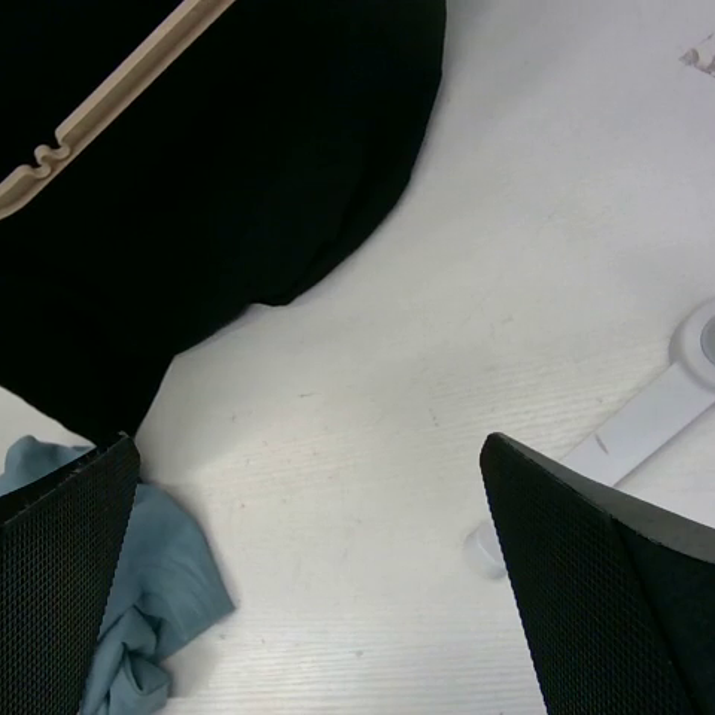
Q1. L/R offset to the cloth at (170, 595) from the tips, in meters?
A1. left: 0.103

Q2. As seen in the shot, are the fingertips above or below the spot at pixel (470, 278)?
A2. Below.

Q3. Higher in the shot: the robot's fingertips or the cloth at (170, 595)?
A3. The robot's fingertips.

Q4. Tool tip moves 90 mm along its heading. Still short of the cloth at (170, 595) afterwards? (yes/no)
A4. No.

